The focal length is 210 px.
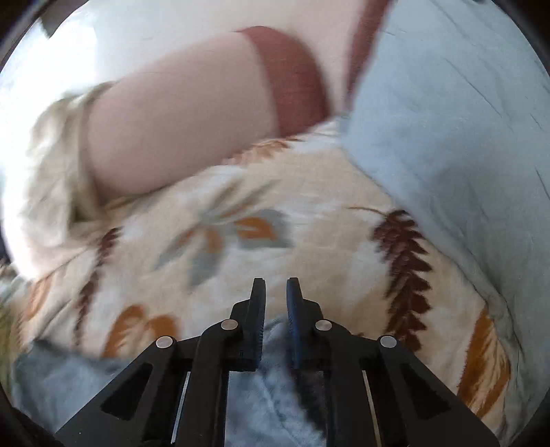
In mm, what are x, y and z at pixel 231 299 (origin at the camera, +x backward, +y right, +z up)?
(-181, -37, -63)

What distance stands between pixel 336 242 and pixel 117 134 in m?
0.366

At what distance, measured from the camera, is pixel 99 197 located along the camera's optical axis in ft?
0.956

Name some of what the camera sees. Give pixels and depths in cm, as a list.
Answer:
- jeans (271, 395): 11.8 cm

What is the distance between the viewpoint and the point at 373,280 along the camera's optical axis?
0.168m

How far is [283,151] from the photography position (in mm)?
299

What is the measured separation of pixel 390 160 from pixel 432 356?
0.204 meters

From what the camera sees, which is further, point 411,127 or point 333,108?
point 333,108

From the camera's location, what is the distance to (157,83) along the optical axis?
24.6 cm

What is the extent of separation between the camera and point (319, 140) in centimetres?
30.4

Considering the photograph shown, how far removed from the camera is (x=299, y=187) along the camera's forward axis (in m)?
0.250

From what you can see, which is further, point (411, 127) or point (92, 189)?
point (92, 189)

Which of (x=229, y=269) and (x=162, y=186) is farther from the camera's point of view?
(x=162, y=186)

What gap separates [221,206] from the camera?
25.8 centimetres

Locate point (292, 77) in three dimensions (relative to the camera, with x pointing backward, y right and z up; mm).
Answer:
(-279, 30, 247)

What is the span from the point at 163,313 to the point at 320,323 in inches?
6.87

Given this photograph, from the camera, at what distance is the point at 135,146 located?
0.273 m

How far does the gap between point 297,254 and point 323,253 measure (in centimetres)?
2.4
